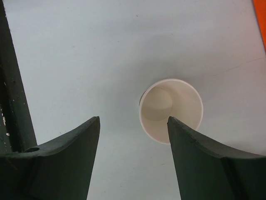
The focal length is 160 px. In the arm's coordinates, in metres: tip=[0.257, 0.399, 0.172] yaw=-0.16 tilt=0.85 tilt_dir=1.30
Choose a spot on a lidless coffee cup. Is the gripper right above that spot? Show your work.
Lidless coffee cup: pixel (171, 111)
Where the gripper would land: (124, 106)
Error right in the image ≈ 0.088 m
Error up in the image ≈ -0.009 m
Image right, in the arm's axes = (cos(yaw), sin(yaw)) = (cos(-0.16), sin(-0.16)) = (0.987, -0.159)
Image up, in the arm's axes = (-sin(yaw), cos(yaw)) = (0.159, 0.987)
Move = error right × image right + error up × image up = 0.088 × (0.987, -0.159) + (-0.009) × (0.159, 0.987) = (0.085, -0.023) m
Target = tip + move = (0.257, 0.399) + (0.085, -0.023) = (0.342, 0.376) m
Distance to move = √(0.085² + (-0.023)²) = 0.088 m
Lined up (within 0.02 m)? 0.088 ≥ 0.02, so no
